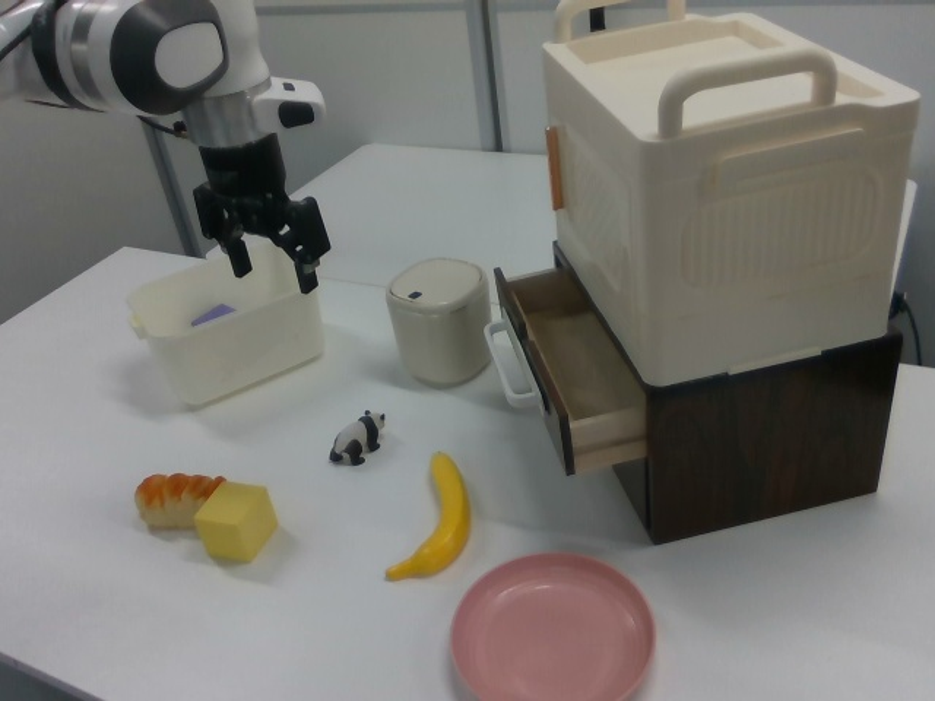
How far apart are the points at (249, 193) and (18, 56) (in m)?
0.22
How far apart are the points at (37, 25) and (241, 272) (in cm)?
32.1
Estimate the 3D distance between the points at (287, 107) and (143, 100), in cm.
14.7
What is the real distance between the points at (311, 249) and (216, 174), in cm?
11.2
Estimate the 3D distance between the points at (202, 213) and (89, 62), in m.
0.25
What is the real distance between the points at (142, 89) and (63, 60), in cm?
7.1
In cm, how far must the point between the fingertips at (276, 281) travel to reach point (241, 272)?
4.5
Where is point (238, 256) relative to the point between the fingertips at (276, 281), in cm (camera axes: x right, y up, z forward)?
-4.2, 2.7, 0.5
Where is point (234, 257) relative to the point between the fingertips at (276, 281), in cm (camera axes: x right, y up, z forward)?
-4.5, 2.5, 0.0
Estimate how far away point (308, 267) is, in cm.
90.2
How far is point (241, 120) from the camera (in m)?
0.80
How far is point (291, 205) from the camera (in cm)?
86.2
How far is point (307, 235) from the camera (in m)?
0.87
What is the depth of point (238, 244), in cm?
94.9
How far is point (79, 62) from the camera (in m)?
0.70
